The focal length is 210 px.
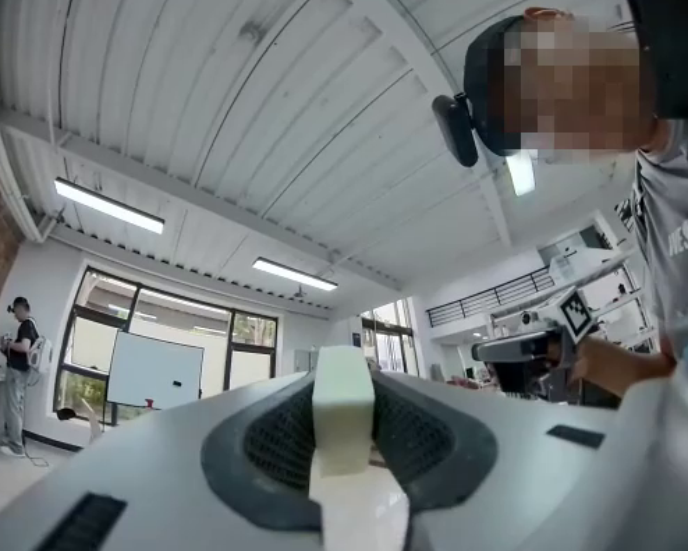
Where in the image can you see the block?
(343,403)

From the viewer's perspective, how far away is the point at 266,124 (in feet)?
4.191

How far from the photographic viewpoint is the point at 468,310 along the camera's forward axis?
25.850 feet

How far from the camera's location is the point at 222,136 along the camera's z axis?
1.289m

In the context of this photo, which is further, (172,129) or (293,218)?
(293,218)

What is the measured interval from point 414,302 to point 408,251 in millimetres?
6396

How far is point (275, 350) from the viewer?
4038 millimetres

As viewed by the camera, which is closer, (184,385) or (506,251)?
(184,385)

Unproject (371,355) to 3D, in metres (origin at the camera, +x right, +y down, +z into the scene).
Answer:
(0.822, 2.394, 6.089)

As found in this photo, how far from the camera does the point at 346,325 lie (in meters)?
5.451

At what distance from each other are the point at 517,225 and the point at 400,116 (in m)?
2.371

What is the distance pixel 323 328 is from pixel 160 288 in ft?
11.316

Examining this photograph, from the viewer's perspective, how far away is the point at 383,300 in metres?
4.085

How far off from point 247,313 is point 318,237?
96.10 inches

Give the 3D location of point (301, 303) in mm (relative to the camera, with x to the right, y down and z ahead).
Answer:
(-931, 616, 4534)

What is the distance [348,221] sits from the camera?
2.322 metres

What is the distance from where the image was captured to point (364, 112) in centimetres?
126.6

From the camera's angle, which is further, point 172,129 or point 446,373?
point 446,373
